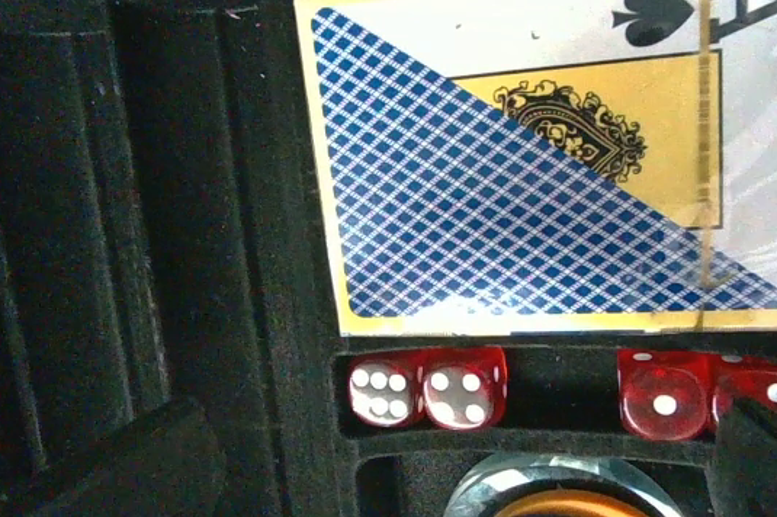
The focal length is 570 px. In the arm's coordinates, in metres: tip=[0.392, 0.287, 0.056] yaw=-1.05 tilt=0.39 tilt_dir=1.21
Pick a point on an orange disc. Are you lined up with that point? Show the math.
Orange disc: pixel (571, 513)
Spot straight below the gripper: (489, 375)
Error right in the image ≈ 0.018 m
Error up in the image ≈ -0.030 m
Image right, in the arm's axes = (cos(yaw), sin(yaw)) = (cos(-1.05), sin(-1.05)) = (0.498, -0.867)
Image up, in the arm's axes = (-sin(yaw), cos(yaw)) = (0.867, 0.498)
Move = error right * image right + error up * image up = 0.018 * (0.498, -0.867) + (-0.030) * (0.867, 0.498) = (-0.017, -0.031) m
Goal = tip + move = (0.392, 0.287) + (-0.017, -0.031) = (0.375, 0.256) m
Length of the move = sqrt((-0.017)^2 + (-0.031)^2) = 0.035 m
Lined up (within 0.02 m)? 0.035 >= 0.02, so no
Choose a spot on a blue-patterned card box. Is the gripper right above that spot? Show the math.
Blue-patterned card box: pixel (571, 125)
Spot straight below the gripper: (489, 375)
Error right in the image ≈ 0.016 m
Error up in the image ≈ 0.050 m
Image right, in the arm's axes = (cos(yaw), sin(yaw)) = (cos(-1.05), sin(-1.05)) = (0.498, -0.867)
Image up, in the arm's axes = (-sin(yaw), cos(yaw)) = (0.867, 0.498)
Move = error right * image right + error up * image up = 0.016 * (0.498, -0.867) + 0.050 * (0.867, 0.498) = (0.051, 0.011) m
Goal = tip + move = (0.392, 0.287) + (0.051, 0.011) = (0.443, 0.298) m
Length of the move = sqrt(0.051^2 + 0.011^2) = 0.052 m
Lined up (within 0.02 m)? 0.052 >= 0.02, so no
